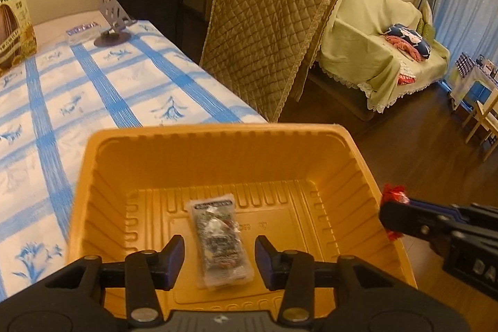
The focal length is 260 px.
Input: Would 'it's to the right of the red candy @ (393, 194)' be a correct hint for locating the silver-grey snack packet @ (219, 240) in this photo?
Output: No
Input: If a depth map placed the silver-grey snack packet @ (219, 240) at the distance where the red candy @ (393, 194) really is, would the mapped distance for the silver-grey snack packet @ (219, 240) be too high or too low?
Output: Too low
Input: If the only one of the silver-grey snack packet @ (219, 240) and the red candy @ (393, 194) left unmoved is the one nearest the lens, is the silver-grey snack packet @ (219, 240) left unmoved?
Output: No
